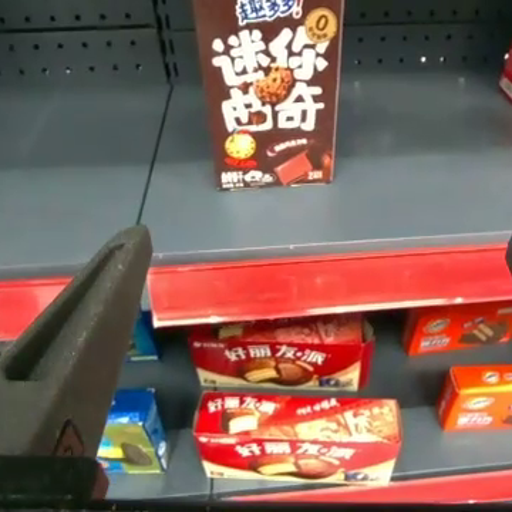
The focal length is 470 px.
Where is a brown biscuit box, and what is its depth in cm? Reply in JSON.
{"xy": [268, 41], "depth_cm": 25.6}
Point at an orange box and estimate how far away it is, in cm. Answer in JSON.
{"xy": [498, 396], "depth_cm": 50.5}
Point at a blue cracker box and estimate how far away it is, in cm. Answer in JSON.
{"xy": [132, 445], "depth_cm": 50.1}
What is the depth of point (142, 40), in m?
0.45
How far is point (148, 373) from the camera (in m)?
0.63
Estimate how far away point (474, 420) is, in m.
0.54
